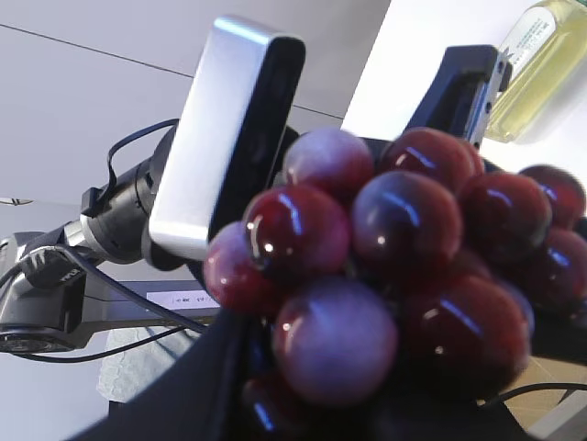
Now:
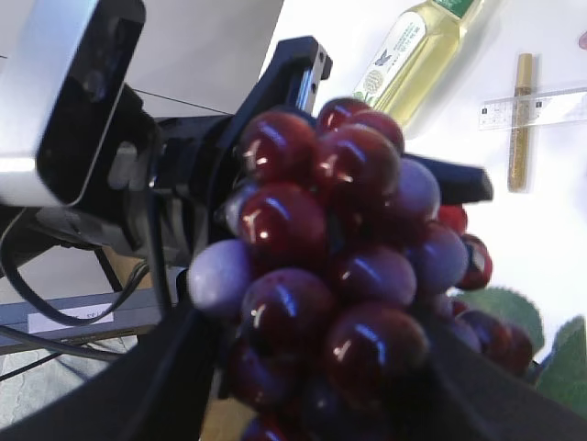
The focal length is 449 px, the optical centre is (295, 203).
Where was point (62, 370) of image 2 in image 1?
[158, 349]
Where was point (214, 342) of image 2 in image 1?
on the gripper
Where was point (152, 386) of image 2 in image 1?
on the gripper
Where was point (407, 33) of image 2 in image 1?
[534, 30]
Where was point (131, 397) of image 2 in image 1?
on the gripper
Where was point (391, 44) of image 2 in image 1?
[514, 41]
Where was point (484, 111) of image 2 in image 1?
out of view
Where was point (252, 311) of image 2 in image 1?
moved
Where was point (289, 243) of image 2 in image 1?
moved
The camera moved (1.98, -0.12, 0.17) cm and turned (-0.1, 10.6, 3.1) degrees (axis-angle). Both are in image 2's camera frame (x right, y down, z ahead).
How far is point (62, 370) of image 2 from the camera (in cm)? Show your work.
In image 1: (158, 349)
Lens distortion: small
Without the rotation = (158, 349) rotated by (0.1, -10.6, -3.1) degrees = (70, 369)
Disparity in x = 70 − 62 = 8 px, too small to triangulate
Depth ≈ 164.3 cm
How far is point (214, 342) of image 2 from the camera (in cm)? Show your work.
In image 1: it moves with the camera, so can't triangulate
Depth ≈ 11.1 cm
